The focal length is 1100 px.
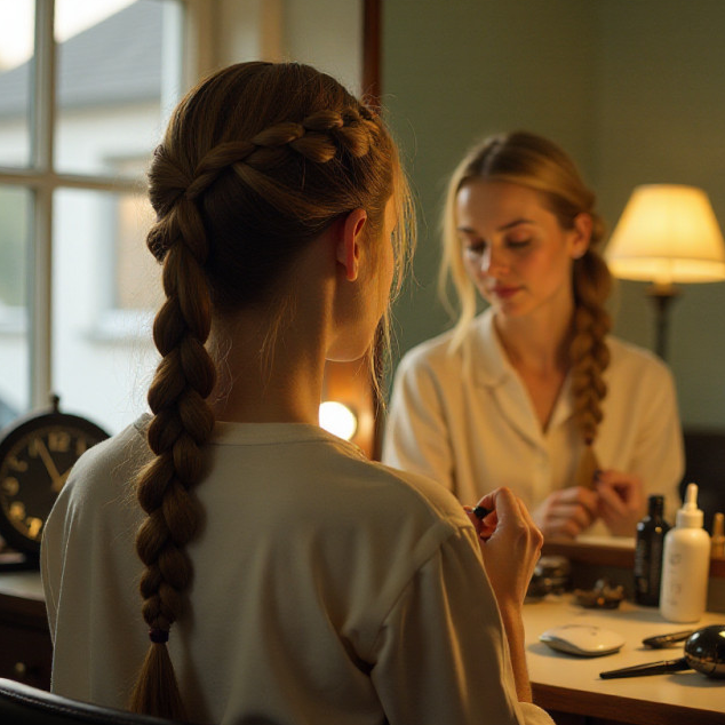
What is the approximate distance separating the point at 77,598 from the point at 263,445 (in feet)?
0.76

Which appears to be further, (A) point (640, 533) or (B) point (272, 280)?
(A) point (640, 533)

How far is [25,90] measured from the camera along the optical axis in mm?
2070

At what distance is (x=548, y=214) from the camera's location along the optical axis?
1773mm

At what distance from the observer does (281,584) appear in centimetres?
79

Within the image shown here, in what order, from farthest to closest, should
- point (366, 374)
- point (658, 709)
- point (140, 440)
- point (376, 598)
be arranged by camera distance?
point (366, 374), point (658, 709), point (140, 440), point (376, 598)

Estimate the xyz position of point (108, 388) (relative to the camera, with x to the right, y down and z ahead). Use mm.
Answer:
(-507, 51, 2216)

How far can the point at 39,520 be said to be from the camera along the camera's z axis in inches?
71.4

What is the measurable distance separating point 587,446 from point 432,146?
0.59m

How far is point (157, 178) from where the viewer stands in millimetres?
906

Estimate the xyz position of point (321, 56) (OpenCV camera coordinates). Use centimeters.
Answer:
(-8, -58, 210)

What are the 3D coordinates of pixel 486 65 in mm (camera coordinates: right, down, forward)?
(214, -512, 1905)

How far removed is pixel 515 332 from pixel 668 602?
52cm

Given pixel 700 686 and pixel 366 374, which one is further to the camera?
pixel 366 374

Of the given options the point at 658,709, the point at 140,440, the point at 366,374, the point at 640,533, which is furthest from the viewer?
the point at 366,374

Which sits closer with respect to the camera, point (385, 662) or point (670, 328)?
point (385, 662)

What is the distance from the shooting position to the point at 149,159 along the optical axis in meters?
0.97

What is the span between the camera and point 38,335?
2.10 meters

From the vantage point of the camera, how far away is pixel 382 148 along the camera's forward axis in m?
0.97

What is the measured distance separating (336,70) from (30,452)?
0.89 meters

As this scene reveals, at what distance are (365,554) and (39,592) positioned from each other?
1.01 metres

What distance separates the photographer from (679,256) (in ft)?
5.51

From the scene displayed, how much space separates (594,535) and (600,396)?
8.9 inches
